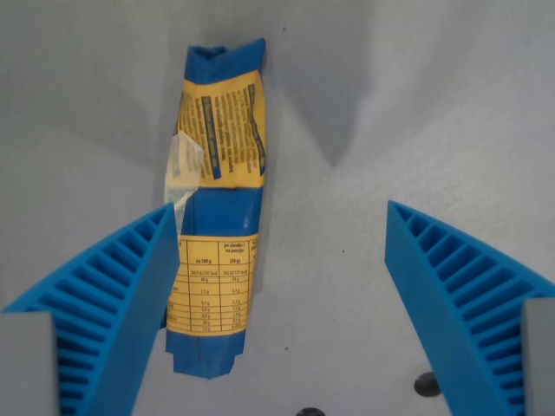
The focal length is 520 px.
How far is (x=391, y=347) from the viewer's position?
0.28 metres

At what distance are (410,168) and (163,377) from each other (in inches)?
6.74

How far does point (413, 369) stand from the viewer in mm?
287

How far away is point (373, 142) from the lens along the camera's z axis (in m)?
0.23

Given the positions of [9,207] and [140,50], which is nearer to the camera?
[140,50]

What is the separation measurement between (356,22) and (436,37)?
0.03 meters

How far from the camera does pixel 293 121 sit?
0.759 ft

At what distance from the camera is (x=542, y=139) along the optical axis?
0.773 ft

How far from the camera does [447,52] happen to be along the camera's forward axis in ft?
0.72

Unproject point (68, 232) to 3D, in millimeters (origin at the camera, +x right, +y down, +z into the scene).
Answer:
(-100, 6, 253)

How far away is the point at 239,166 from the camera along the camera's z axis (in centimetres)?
21.5

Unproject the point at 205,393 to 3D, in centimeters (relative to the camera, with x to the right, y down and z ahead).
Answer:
(-4.1, 9.6, 29.3)

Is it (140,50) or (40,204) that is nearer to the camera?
(140,50)

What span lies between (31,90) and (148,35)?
0.06 m

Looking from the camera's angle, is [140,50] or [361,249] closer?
[140,50]

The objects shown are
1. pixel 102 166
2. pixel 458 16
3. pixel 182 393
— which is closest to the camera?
pixel 458 16

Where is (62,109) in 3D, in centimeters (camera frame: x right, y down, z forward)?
(-9.3, -4.8, 22.9)

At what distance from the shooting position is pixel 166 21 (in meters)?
0.21

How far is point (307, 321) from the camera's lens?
27.5 centimetres

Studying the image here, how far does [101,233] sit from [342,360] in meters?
0.14

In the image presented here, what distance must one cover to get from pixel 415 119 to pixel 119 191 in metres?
0.14

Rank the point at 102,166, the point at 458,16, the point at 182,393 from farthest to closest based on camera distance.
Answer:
1. the point at 182,393
2. the point at 102,166
3. the point at 458,16

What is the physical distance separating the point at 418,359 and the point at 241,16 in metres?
0.20
